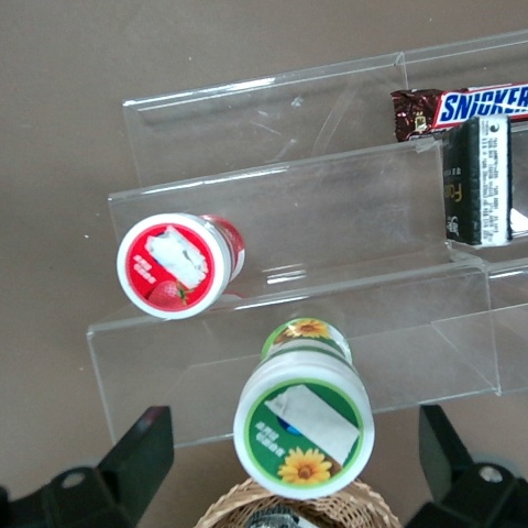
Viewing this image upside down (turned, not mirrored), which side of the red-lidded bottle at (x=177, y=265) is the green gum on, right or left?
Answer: left
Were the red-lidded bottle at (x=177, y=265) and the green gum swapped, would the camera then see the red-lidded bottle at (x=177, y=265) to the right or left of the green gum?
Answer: right
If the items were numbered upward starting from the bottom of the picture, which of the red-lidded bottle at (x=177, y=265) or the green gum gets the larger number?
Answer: the red-lidded bottle
